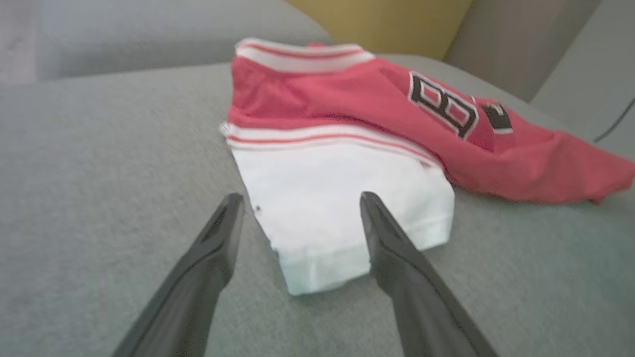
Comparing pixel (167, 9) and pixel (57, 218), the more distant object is pixel (167, 9).
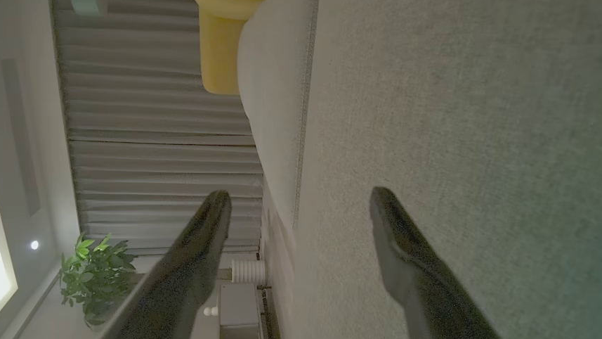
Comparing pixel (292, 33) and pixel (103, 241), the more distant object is pixel (103, 241).
